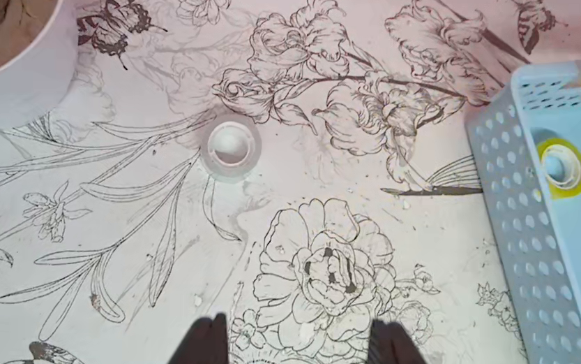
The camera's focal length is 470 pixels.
farther from viewpoint the surface at (60, 5) vs the surface at (548, 240):
The surface at (548, 240)
direct distance the surface at (146, 69)–the surface at (549, 307):
13.4 inches
the surface at (351, 183) camera distance:
15.3 inches
the surface at (321, 278) depth:
14.5 inches
depth at the surface at (251, 7):
16.0 inches
